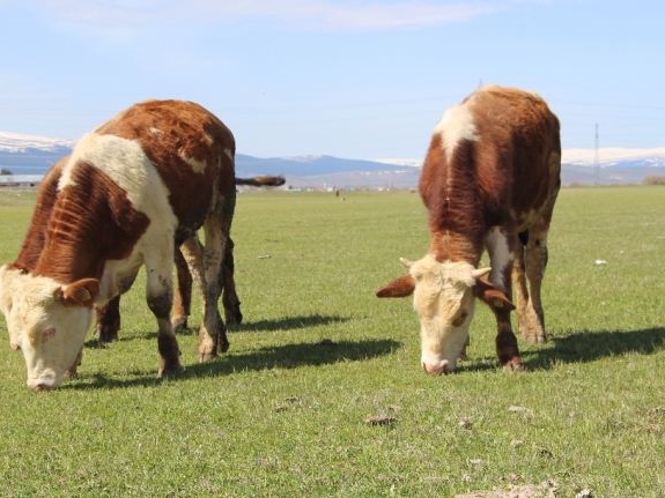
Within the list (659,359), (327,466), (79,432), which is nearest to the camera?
(327,466)

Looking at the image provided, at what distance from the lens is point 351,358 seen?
9.81 metres

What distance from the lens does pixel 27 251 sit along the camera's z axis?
29.1 feet

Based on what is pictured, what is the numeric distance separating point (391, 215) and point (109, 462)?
1606 inches

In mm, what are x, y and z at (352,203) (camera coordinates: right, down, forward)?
(1651, -3804, 72963)

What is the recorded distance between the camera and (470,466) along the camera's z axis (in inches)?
219

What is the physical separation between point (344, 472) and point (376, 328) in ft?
20.9

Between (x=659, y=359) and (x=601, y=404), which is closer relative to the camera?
(x=601, y=404)

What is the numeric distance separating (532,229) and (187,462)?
7009mm

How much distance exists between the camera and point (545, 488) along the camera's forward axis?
5.07m

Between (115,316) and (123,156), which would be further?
(115,316)

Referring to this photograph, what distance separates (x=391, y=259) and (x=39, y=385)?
14.2 metres

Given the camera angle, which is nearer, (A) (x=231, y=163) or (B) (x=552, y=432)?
(B) (x=552, y=432)

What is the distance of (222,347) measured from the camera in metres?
10.8

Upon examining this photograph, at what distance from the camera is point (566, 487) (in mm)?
5112

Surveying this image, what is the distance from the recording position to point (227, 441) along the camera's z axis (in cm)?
632

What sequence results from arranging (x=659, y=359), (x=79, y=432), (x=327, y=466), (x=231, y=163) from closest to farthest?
(x=327, y=466)
(x=79, y=432)
(x=659, y=359)
(x=231, y=163)

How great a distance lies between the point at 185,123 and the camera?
1054cm

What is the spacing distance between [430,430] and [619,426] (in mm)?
1369

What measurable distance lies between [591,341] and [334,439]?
514cm

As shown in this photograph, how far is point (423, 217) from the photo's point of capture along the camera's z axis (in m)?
41.5

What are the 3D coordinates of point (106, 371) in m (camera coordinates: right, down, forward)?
(-2.53, 1.37, 9.61)

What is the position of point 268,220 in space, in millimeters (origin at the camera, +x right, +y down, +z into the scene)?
(-3303, -1501, 44762)
